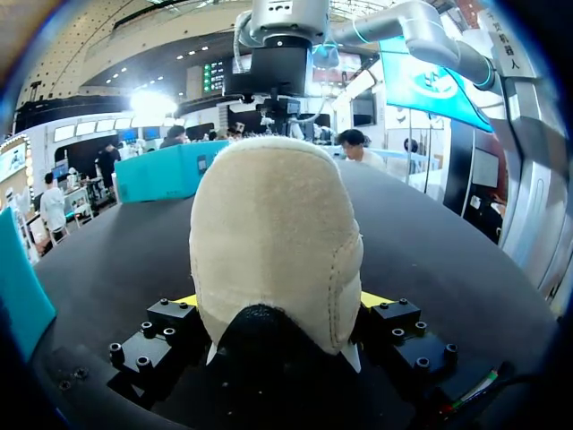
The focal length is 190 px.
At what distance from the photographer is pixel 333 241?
63 millimetres

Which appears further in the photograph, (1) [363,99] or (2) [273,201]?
(1) [363,99]

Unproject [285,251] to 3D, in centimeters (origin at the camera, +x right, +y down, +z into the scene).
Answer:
(0.0, 1.0, 6.1)

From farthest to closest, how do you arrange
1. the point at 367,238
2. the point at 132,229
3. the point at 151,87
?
the point at 151,87 → the point at 132,229 → the point at 367,238

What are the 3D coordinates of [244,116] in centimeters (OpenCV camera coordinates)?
(-122.1, -313.4, 509.9)

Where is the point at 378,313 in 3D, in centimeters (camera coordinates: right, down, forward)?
(4.1, 4.1, 6.9)

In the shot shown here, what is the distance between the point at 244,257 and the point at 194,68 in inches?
292.69

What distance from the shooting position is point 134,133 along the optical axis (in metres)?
4.08

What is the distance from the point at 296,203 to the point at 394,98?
1.47 m

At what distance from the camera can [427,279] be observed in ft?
0.49

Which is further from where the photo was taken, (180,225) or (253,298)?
(180,225)

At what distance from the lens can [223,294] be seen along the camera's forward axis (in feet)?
0.21

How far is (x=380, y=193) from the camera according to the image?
1.417 ft

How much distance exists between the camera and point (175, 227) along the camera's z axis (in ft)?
0.94

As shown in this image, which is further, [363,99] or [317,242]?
[363,99]

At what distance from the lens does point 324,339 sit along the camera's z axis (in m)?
0.06

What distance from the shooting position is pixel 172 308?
0.07 meters

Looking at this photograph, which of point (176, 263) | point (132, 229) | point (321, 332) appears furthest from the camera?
point (132, 229)

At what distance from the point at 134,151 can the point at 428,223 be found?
6656 millimetres

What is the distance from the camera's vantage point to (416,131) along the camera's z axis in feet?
9.04

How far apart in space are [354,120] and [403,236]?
5.74 m

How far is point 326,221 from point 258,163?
0.03 metres

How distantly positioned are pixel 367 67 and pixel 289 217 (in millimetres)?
6073
